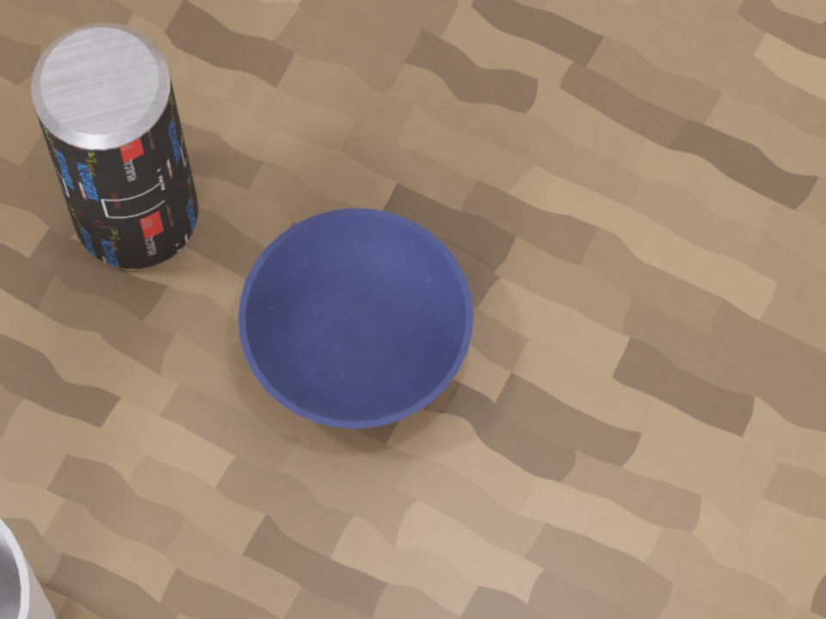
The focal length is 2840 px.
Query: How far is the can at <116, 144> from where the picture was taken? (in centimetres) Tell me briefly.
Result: Approximately 107.1 cm.
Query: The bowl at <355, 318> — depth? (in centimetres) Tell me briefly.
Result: The depth is 118.0 cm.
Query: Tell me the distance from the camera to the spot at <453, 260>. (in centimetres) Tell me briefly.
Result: 116.1 cm from the camera.
